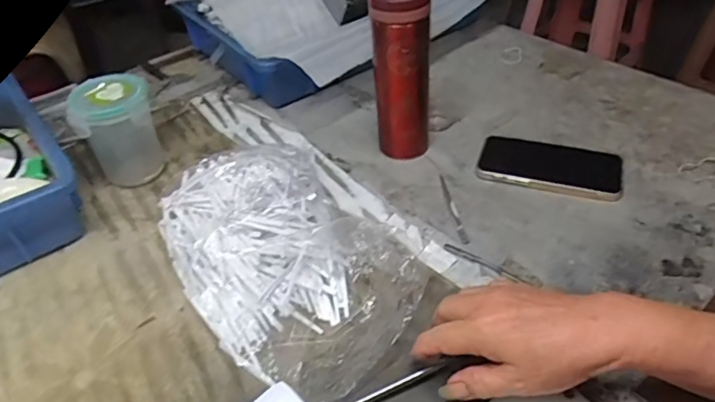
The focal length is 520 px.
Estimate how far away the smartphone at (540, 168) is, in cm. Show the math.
Edges: (479, 154), (622, 179)
Actual size across the view ≈ 15.6 cm
Size in the image = √((622 - 479)² + (179 - 154)²) = 145 px
Depth = focal length · actual size / size in the image = 520 · 15.6 / 145 = 55.9 cm
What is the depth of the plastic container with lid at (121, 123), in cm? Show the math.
Edges: (102, 75), (128, 187)
Actual size across the view ≈ 12.6 cm
Size in the image = √((128 - 102)² + (187 - 75)²) = 115 px
Depth = focal length · actual size / size in the image = 520 · 12.6 / 115 = 57.0 cm
